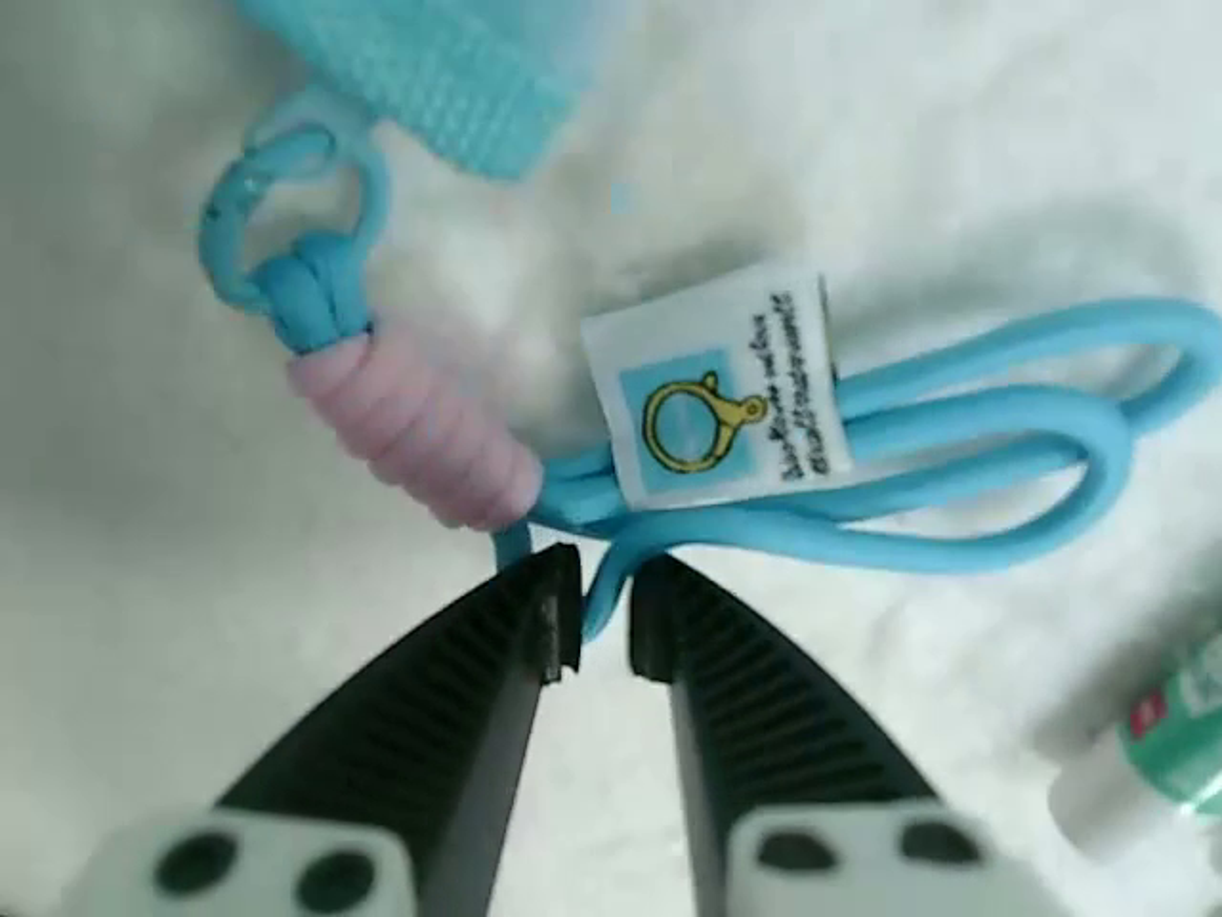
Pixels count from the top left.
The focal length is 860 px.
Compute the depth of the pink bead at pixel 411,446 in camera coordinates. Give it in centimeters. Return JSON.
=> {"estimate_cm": 13.8}
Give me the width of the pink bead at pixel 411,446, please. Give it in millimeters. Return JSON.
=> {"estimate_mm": 20}
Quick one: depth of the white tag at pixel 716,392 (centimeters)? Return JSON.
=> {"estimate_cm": 14.0}
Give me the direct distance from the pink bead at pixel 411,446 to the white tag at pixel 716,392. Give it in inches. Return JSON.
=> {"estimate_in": 2.0}
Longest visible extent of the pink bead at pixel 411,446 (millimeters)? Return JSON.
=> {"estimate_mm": 42}
